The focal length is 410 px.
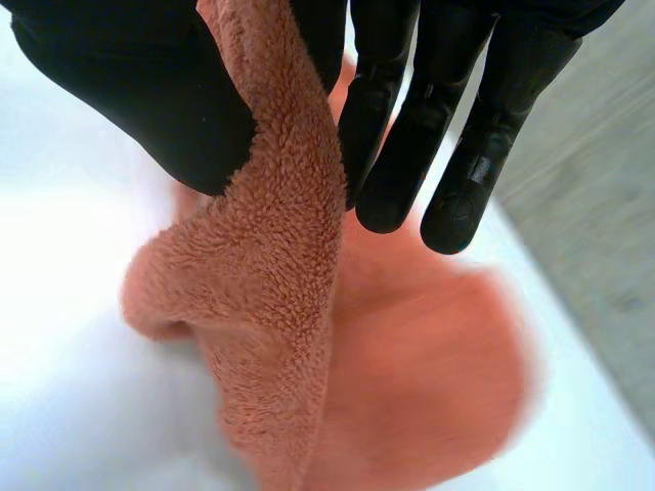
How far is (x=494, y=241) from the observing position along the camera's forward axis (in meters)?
0.558

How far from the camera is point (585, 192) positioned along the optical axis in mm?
544

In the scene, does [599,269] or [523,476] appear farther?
[599,269]

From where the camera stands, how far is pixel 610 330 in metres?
0.525

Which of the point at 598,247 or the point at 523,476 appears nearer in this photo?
the point at 523,476

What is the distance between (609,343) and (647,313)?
0.059 m

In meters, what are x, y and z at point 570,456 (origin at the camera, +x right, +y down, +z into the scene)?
(0.255, 0.222, 0.412)

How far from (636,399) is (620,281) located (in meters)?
0.149

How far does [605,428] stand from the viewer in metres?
0.467

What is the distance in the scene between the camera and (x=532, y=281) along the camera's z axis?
0.556 meters

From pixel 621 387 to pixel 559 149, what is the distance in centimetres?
32.7

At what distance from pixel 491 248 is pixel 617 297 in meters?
0.169

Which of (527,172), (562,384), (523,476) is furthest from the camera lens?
(527,172)

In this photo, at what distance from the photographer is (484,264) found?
512mm

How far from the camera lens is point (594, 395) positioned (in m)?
0.490

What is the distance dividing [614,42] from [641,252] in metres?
0.272

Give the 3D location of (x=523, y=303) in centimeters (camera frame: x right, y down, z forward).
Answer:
(25.5, 7.8, 51.3)

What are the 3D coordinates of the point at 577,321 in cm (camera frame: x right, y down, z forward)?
(35.1, 11.0, 55.3)

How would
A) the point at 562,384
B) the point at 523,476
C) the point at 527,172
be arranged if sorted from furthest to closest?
the point at 527,172
the point at 562,384
the point at 523,476

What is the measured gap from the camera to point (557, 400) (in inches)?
17.74

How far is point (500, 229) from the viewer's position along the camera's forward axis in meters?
0.589

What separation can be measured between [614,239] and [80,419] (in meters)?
0.601
